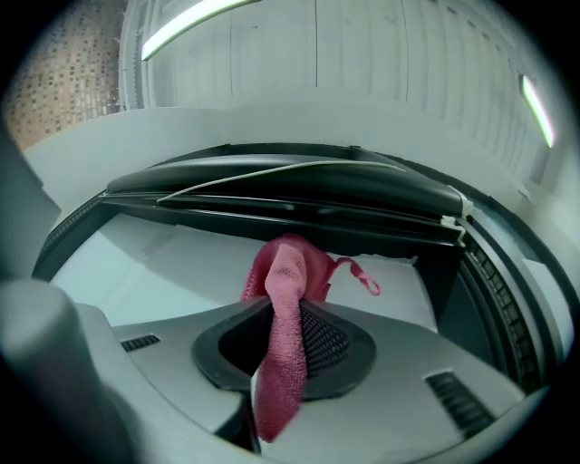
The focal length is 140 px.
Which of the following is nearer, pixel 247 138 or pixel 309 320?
pixel 309 320

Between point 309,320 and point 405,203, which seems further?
point 405,203

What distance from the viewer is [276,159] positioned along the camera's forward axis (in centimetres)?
12.9

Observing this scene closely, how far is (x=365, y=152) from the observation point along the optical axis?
1.705 ft

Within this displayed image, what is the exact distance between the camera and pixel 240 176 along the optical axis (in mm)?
122

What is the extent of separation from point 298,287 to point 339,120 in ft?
3.50

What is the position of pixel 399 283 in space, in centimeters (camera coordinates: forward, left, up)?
(13.5, -13.6, -6.4)

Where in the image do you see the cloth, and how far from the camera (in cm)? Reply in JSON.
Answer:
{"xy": [288, 264], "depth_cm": 11.3}

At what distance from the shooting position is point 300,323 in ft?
0.30

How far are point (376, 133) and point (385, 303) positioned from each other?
1.08 meters

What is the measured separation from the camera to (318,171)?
119 mm

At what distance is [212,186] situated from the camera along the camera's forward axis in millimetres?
130

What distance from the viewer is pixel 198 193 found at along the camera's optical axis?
0.13 meters

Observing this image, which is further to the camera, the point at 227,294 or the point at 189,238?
the point at 189,238

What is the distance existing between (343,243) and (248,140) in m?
1.12

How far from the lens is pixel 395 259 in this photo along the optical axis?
0.517 feet

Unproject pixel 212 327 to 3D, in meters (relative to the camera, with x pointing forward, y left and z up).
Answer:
(0.052, 0.035, -0.045)

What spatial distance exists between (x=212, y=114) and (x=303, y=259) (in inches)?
45.67
